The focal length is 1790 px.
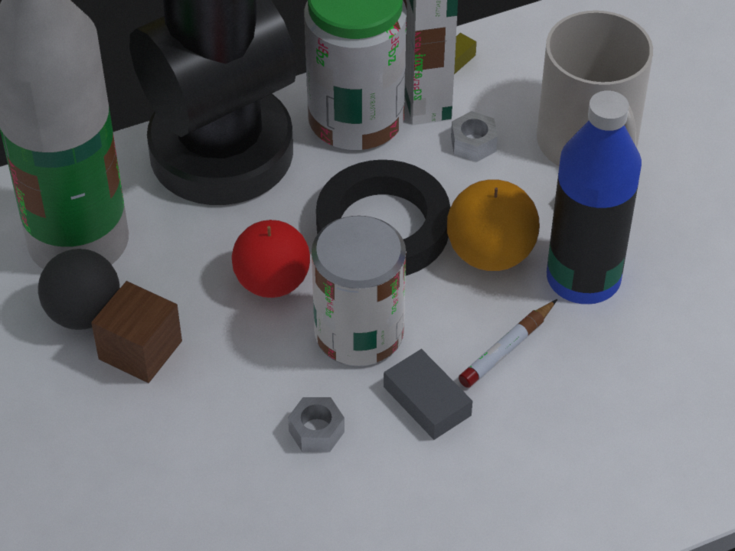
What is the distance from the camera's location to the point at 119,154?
63.56 inches

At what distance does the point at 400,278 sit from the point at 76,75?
0.962 feet

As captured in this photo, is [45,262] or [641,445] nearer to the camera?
[641,445]

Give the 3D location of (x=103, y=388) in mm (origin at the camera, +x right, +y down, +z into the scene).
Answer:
(-213, 91, 1452)

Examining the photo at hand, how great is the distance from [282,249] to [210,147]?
0.140 meters

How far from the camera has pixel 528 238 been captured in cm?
148.9

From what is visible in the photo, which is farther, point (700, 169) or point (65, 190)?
point (700, 169)

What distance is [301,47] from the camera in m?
2.565

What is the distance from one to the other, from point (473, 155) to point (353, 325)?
259mm

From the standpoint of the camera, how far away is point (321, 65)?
1543 mm

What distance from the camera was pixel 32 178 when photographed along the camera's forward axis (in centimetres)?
143.3

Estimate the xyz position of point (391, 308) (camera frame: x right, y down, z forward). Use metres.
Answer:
(0.019, 0.026, 1.419)

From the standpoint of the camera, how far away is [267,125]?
158.9 cm

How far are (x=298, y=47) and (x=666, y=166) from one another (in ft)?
3.452

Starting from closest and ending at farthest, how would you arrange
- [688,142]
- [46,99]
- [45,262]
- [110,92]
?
[46,99]
[45,262]
[688,142]
[110,92]

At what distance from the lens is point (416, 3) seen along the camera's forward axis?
1523 millimetres

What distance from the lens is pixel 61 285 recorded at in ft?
4.730
